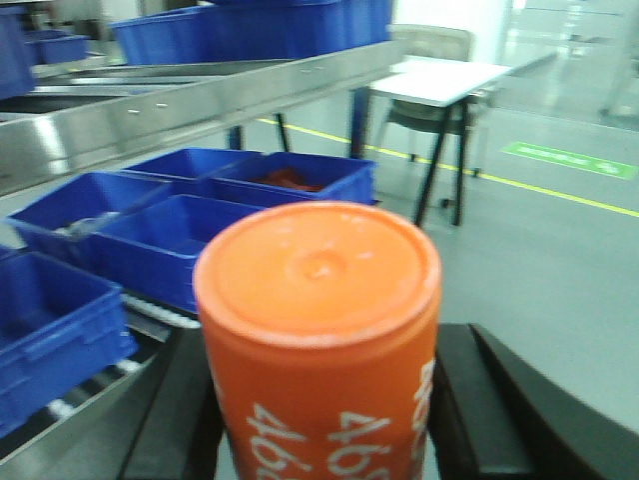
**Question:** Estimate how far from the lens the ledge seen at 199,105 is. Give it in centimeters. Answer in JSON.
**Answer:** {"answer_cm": 88.9}

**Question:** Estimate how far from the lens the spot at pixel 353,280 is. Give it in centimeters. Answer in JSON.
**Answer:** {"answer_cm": 8.4}

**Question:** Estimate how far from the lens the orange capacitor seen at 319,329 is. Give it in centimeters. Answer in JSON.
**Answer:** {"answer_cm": 7.5}

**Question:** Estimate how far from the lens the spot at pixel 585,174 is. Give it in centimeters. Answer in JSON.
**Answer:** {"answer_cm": 303.3}

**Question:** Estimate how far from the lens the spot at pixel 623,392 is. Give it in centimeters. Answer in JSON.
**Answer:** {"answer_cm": 153.0}

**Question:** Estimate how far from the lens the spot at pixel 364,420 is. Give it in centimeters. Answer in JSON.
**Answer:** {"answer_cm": 8.1}

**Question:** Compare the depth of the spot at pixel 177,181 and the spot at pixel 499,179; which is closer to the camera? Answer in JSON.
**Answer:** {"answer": "spot at pixel 177,181"}

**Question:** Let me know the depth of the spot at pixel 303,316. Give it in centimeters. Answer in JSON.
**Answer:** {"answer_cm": 7.7}

